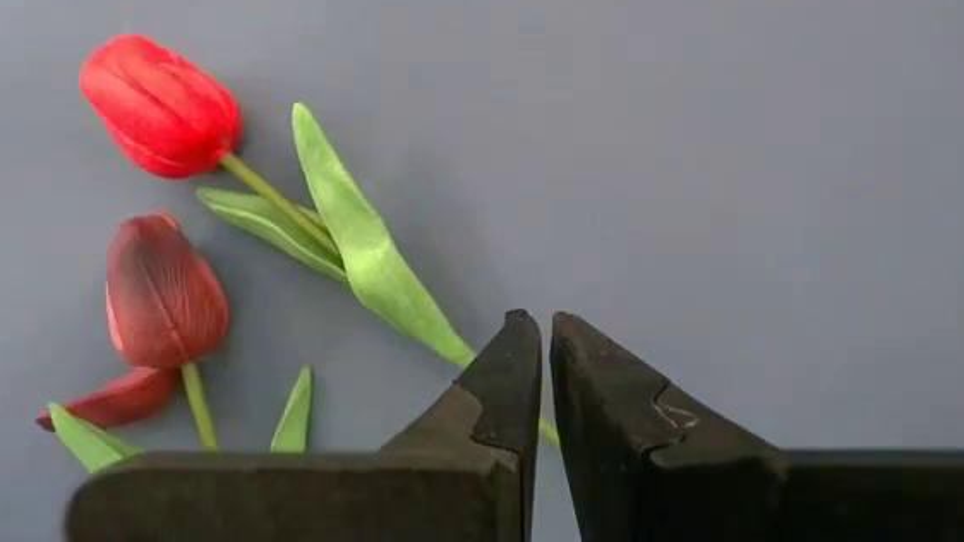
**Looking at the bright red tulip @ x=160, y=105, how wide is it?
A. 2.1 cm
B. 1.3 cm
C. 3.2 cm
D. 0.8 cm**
C. 3.2 cm

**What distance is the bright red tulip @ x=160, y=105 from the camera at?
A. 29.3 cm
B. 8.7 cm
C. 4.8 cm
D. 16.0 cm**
D. 16.0 cm

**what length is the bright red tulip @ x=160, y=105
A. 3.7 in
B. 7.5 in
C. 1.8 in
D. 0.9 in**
C. 1.8 in

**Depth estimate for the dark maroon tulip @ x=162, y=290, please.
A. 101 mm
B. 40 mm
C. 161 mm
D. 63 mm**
C. 161 mm

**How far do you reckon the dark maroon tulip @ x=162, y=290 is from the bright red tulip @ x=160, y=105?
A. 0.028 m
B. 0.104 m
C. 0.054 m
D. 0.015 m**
C. 0.054 m

